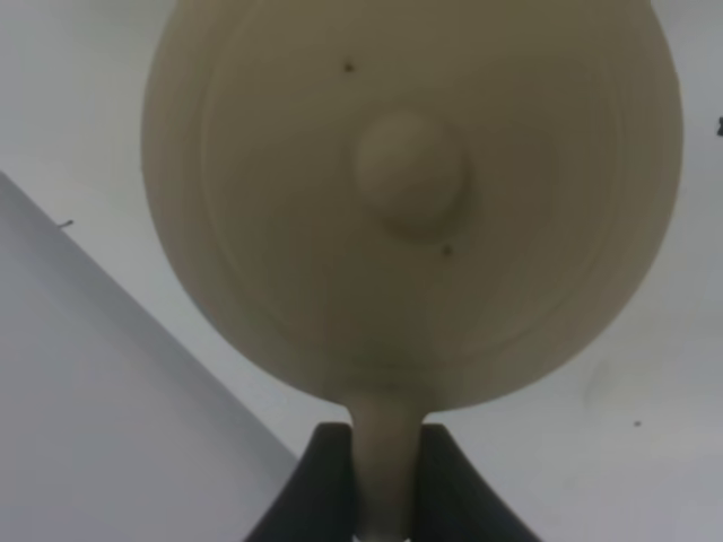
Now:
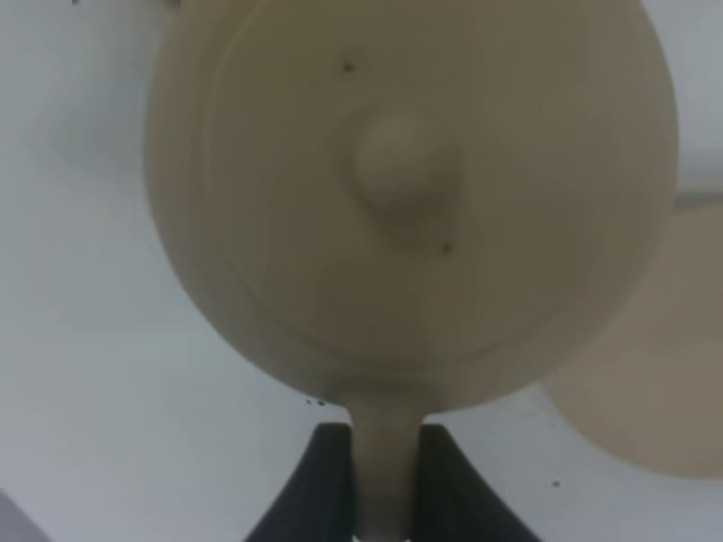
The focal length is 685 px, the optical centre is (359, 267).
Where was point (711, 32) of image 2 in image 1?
out of view
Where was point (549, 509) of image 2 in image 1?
out of view
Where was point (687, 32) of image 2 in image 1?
out of view
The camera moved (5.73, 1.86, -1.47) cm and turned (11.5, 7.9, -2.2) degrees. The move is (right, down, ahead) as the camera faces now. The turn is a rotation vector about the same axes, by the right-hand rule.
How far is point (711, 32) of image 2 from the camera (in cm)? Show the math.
Same point in image 1: out of view, so can't triangulate
Depth ≈ 18.1 cm
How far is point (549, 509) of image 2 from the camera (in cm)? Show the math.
Same point in image 1: out of view, so can't triangulate
Depth ≈ 29.8 cm
